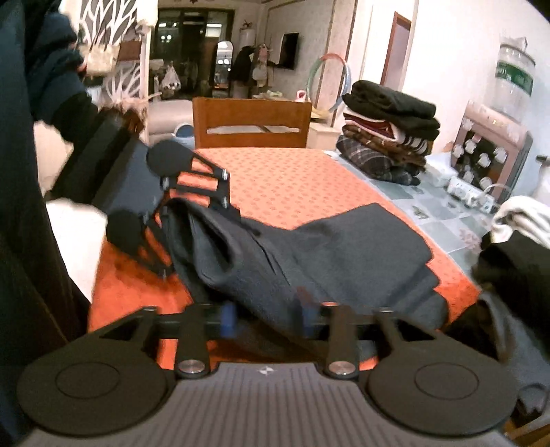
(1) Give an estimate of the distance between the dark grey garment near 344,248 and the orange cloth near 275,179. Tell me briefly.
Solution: Estimated: 27.5 cm.
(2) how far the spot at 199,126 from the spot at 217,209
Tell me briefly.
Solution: ~58.7 cm
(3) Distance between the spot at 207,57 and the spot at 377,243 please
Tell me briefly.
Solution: They're about 502.1 cm apart.
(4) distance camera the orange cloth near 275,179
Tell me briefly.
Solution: About 55.2 cm from the camera.
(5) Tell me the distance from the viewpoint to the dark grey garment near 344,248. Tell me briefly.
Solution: That's 32.9 cm.
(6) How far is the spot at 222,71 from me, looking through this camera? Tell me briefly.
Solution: Roughly 410.4 cm from the viewpoint.
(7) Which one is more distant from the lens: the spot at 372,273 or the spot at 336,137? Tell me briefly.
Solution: The spot at 336,137 lies farther out.
